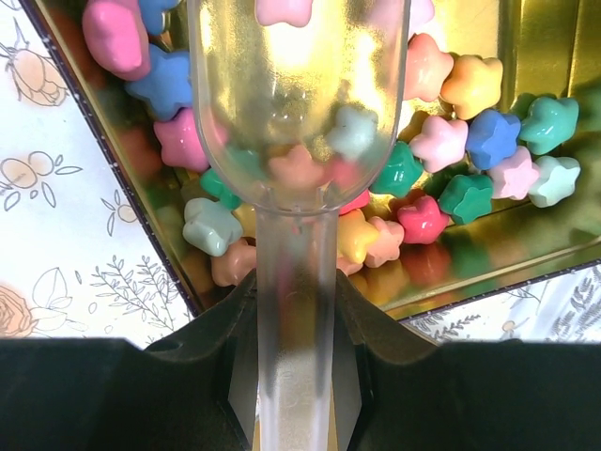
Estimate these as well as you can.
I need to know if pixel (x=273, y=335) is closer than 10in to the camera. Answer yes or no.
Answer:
yes
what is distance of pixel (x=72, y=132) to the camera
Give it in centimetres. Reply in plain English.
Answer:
Relative to the camera, pixel (x=72, y=132) sits at a depth of 13.9cm.
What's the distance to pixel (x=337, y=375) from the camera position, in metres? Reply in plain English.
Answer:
The distance from the camera to pixel (x=337, y=375) is 0.099m.
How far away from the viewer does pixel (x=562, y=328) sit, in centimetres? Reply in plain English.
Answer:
The estimated depth of pixel (x=562, y=328) from the camera is 24.3cm.
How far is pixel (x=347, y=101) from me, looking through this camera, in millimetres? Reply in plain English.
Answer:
The camera sees pixel (x=347, y=101) at a depth of 94mm.
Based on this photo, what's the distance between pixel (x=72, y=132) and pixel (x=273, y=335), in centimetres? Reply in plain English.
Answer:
A string stretched from pixel (x=72, y=132) to pixel (x=273, y=335) would measure 10.8cm.
